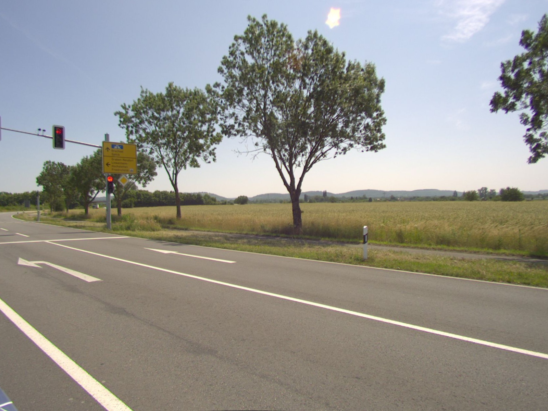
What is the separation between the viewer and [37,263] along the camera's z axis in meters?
8.61

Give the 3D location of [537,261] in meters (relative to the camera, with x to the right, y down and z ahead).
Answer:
(8.48, 1.76, 11.72)

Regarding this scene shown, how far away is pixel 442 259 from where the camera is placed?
442 inches

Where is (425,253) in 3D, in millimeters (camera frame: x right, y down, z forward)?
(5461, 1682, 12806)

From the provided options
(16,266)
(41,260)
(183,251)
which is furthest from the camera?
(183,251)

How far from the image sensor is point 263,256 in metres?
11.0

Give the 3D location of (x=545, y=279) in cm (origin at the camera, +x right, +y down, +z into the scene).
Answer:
(550, 147, 740)

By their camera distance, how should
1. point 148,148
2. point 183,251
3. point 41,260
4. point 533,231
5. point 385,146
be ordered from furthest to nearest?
point 148,148 → point 385,146 → point 533,231 → point 183,251 → point 41,260

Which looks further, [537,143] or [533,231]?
[533,231]

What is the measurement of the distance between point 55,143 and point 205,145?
12.1m

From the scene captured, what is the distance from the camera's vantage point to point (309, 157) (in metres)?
21.4

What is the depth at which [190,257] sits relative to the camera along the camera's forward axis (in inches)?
399

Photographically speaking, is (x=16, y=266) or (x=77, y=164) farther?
(x=77, y=164)

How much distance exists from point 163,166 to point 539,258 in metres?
27.5

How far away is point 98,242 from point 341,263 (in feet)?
36.4

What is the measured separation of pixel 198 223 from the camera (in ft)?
98.0

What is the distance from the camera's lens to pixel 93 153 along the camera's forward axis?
3828 cm

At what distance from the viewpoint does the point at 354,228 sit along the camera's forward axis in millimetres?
20307

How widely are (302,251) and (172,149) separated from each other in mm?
18311

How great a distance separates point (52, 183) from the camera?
7258 centimetres

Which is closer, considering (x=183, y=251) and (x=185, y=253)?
(x=185, y=253)

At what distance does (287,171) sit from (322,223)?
3.95m

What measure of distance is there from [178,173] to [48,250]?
2039 centimetres
